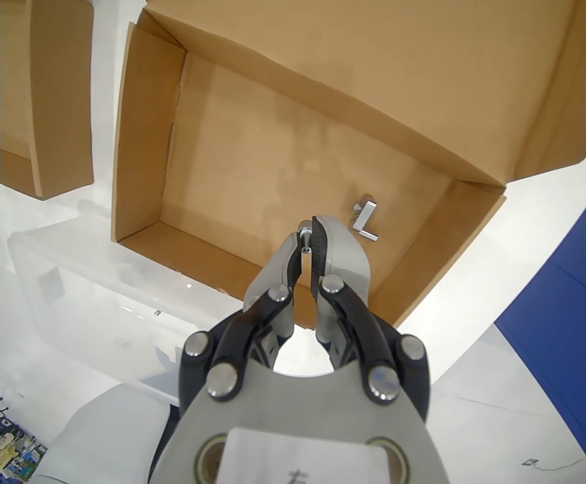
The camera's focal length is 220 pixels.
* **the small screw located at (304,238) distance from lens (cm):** 12.8
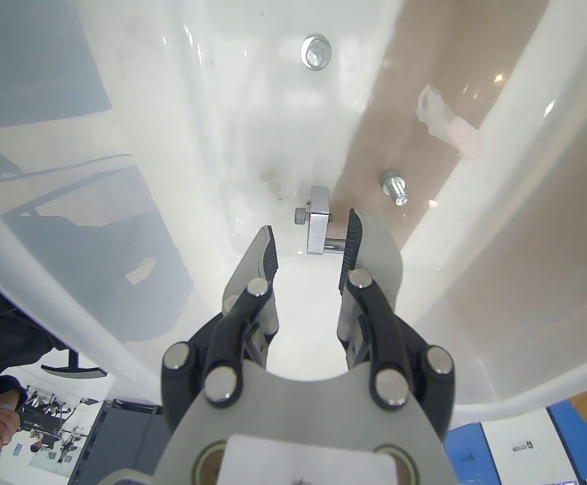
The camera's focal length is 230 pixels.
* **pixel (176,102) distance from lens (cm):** 10.5
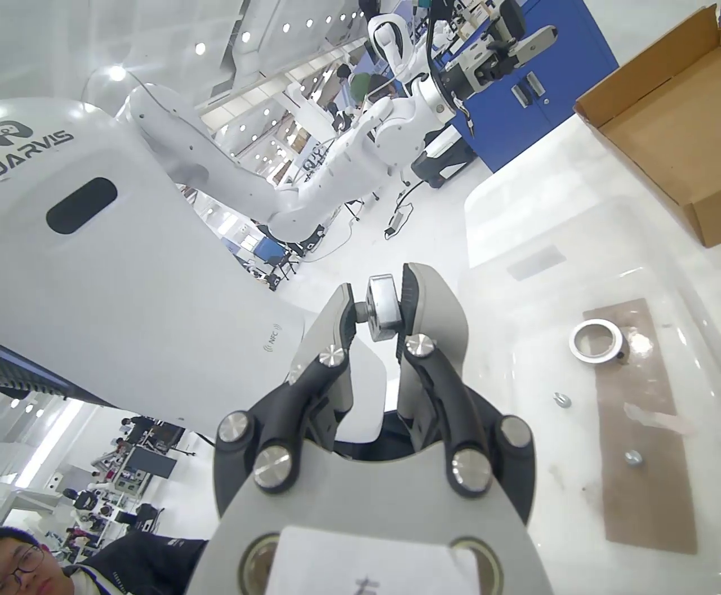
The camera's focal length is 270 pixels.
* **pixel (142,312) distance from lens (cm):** 24.9
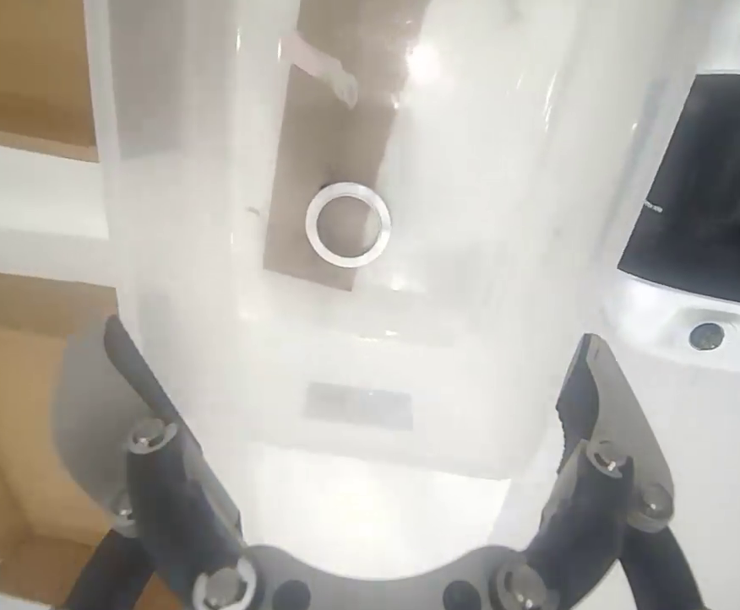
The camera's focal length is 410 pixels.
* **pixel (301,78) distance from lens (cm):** 21.6
